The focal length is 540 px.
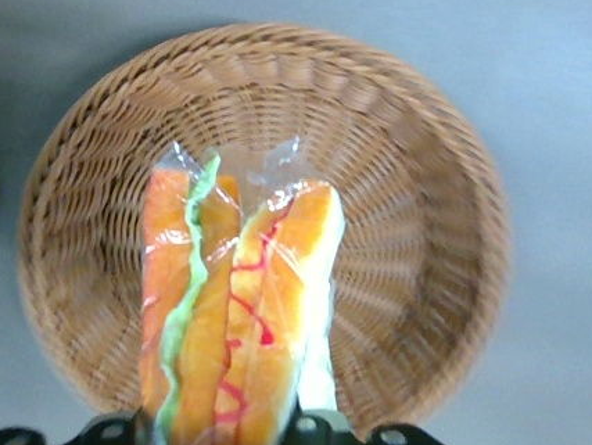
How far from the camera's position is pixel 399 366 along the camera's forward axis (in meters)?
0.377

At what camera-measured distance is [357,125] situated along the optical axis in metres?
0.334

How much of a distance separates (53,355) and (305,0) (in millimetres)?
266

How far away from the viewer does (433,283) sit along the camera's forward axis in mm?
365

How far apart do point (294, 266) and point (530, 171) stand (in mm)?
273

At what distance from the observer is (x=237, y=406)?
125 mm

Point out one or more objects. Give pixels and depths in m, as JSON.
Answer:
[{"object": "basket", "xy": [411, 211], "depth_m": 0.353}, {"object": "sandwich", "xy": [233, 323], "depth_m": 0.135}]

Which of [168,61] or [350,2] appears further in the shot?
[350,2]

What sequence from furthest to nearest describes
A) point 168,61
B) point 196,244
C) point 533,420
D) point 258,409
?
point 533,420, point 168,61, point 196,244, point 258,409

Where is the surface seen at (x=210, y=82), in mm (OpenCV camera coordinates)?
(-49, -80, 302)

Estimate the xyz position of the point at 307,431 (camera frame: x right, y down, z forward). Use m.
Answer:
(0.003, 0.046, 0.122)

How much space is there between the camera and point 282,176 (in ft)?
0.562

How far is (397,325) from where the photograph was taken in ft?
1.256

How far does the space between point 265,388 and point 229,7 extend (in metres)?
0.253

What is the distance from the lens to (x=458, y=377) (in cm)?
35.0

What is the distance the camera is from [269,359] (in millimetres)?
132

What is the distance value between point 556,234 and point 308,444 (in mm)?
325

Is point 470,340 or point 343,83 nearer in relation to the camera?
point 343,83
